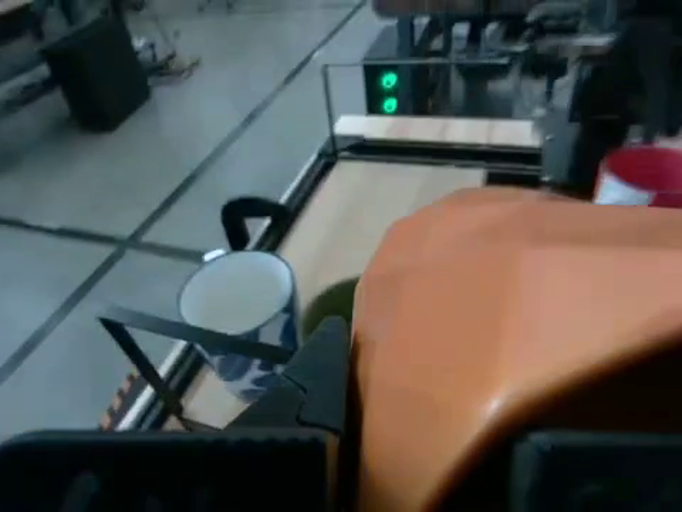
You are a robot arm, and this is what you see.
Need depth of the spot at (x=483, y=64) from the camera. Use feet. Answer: 7.9
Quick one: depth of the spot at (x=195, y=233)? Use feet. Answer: 7.0
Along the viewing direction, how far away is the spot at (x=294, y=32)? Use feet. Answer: 14.1
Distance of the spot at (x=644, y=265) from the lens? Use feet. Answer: 0.2
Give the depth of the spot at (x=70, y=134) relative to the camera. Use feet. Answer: 10.6
